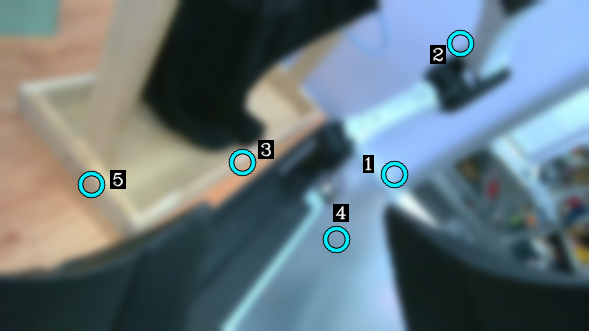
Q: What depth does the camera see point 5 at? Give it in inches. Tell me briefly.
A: I'd estimate 15.2 in.
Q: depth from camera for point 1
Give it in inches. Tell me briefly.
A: Around 37.4 in.
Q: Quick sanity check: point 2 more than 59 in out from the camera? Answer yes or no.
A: no
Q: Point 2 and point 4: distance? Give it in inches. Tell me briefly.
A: Best guess: 22.1 in.
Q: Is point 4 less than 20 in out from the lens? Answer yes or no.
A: no
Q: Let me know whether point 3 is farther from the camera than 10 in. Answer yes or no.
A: yes
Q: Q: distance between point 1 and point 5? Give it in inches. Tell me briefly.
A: That's roughly 31.7 in.
